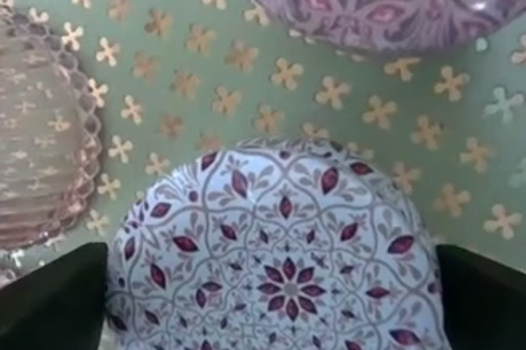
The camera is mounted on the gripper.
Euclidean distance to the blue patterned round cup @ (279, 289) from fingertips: 2.7 centimeters
